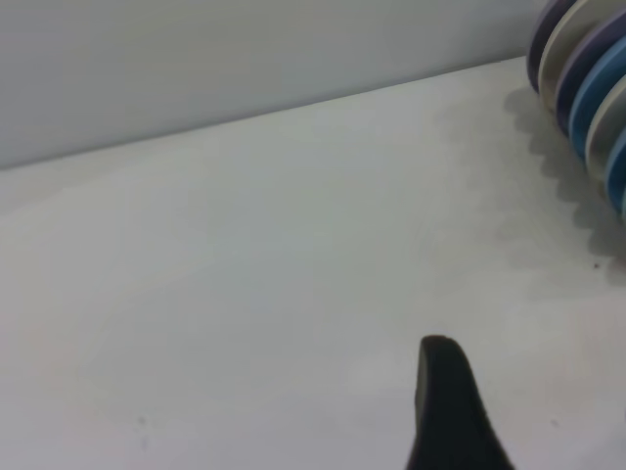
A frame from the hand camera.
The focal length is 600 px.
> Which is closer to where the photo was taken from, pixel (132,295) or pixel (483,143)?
Pixel (132,295)
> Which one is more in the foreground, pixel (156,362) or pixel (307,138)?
Pixel (156,362)
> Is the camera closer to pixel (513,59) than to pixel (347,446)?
No
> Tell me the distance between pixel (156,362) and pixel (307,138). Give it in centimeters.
32cm
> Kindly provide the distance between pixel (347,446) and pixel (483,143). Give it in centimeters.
40cm
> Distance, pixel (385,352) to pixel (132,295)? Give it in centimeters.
26cm
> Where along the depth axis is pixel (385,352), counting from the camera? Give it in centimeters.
57cm
